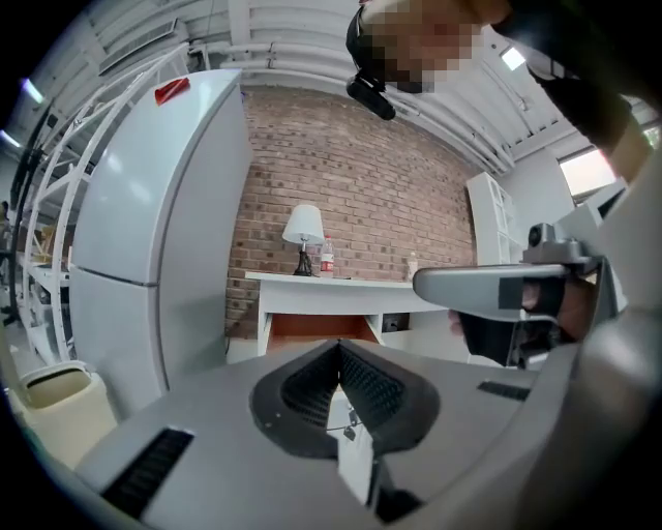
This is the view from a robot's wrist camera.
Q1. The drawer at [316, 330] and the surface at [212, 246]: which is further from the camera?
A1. surface at [212, 246]

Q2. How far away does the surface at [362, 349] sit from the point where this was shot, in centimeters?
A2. 8.7

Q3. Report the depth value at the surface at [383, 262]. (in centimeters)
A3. 103.3

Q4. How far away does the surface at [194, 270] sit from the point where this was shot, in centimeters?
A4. 43.3

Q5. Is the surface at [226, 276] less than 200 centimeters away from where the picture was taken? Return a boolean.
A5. true

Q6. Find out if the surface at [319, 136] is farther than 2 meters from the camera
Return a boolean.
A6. false

